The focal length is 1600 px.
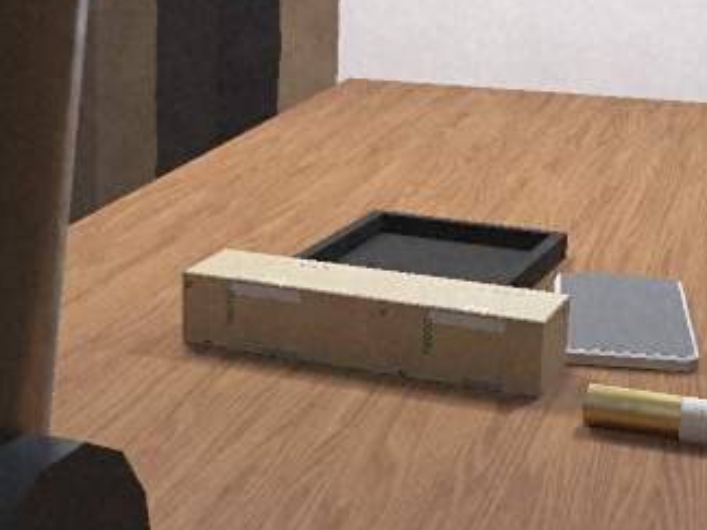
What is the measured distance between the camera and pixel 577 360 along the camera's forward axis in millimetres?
757

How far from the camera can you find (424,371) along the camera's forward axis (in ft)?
2.395

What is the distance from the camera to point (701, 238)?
1006 millimetres

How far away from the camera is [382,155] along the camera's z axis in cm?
122.8

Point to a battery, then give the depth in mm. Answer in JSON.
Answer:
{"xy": [664, 415], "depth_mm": 662}

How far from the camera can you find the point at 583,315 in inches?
31.92

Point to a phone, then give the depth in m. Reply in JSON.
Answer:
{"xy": [627, 323], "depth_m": 0.799}

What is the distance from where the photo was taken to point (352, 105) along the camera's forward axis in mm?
1444

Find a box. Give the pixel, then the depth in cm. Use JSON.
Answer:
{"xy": [378, 321], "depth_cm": 73.3}
